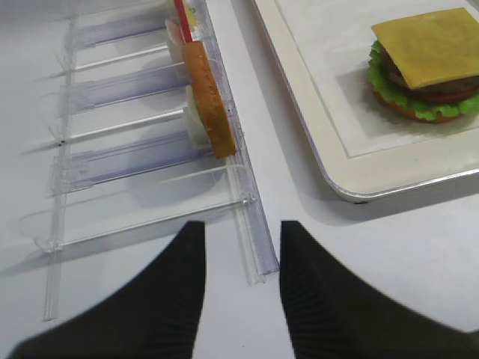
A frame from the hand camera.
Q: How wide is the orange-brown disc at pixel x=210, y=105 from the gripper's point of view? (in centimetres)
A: About 2.0 cm, judging by the image.
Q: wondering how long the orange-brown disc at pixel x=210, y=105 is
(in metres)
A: My estimate is 0.096 m.
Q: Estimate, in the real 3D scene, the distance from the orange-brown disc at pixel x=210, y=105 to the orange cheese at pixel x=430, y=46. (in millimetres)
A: 202 mm or so.
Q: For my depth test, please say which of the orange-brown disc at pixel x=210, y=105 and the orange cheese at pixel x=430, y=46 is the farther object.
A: The orange cheese is further.
